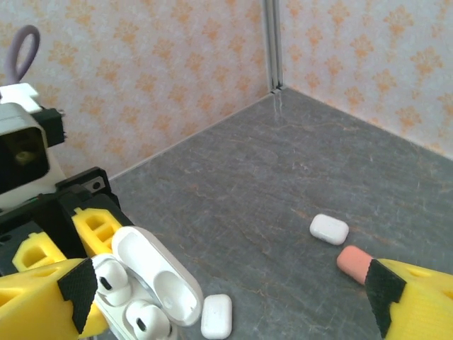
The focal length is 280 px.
In the photo, the white earbud seen at <150, 322> is found to the left of the gripper.
In the end effector frame, the vertical misalignment between the approach axis and the white earbud seen at <150, 322> is 4.7 cm down.
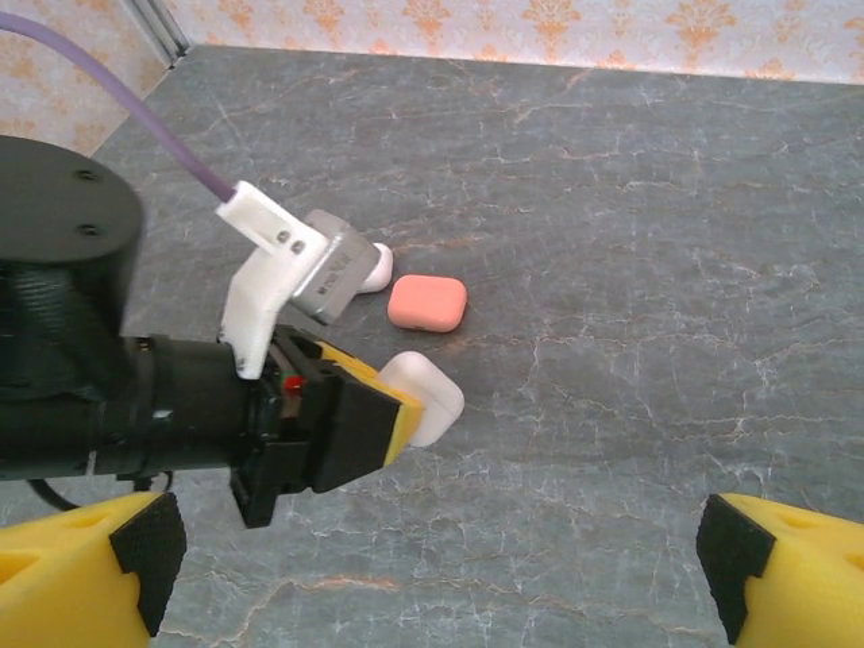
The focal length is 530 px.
In the photo, the small white case seen at <412, 374> is found to the left of the gripper.
